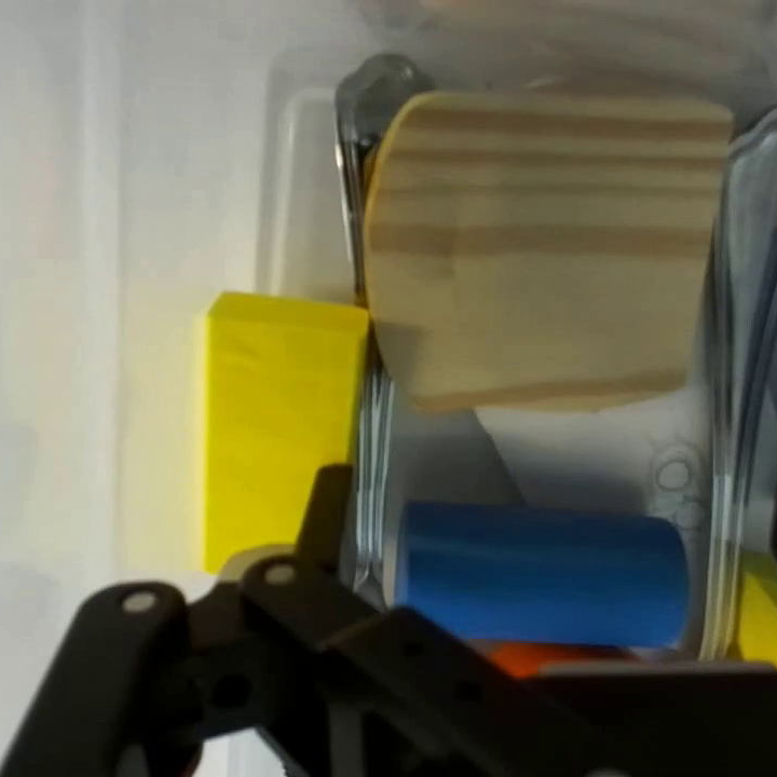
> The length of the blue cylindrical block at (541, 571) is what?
Around 6.1 cm.
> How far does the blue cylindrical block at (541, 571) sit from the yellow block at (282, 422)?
Around 6.2 cm.
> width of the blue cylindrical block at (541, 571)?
Around 2.9 cm.
